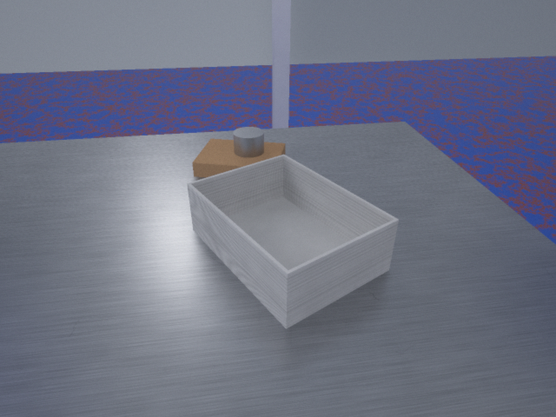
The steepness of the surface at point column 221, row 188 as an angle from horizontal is 90°.
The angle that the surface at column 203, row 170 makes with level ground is 90°.
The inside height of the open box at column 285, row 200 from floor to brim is 47 millimetres.
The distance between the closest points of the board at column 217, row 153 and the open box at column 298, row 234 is 32 millimetres.
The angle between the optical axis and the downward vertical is 58°.
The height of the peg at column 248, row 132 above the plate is 24 millimetres.
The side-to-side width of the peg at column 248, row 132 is 36 millimetres.
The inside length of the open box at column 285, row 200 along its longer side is 139 millimetres.
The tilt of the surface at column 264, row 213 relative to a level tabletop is 0°.
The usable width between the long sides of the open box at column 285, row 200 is 99 millimetres.
